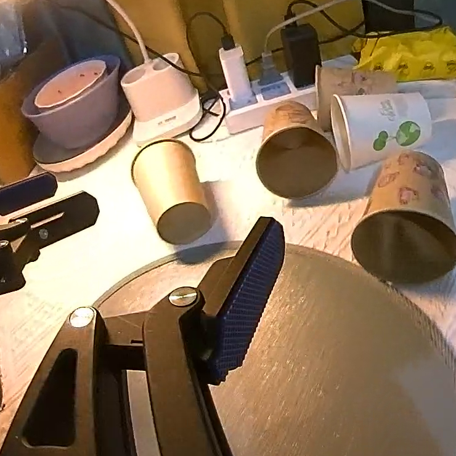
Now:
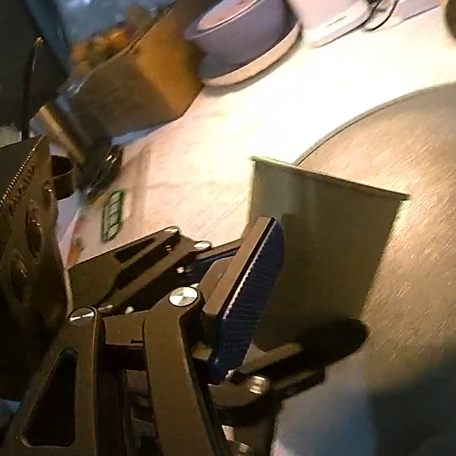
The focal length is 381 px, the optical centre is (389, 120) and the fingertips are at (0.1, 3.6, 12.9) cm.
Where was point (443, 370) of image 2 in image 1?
out of view
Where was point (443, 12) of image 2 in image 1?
[254, 156]
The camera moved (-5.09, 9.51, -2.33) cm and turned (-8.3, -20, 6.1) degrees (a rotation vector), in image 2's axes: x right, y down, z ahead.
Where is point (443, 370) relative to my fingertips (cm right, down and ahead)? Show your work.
Match in image 1: out of view, so can't triangulate
Estimated depth ~ 16.2 cm
Right of the camera ~ 2.8 cm
Down from the camera ~ 12.7 cm
Offset = (right, down, depth) - fingertips = (2.8, 12.7, 16.2) - (0.1, 3.6, 12.9) = (2.7, 9.1, 3.3) cm
Between the fingers? no
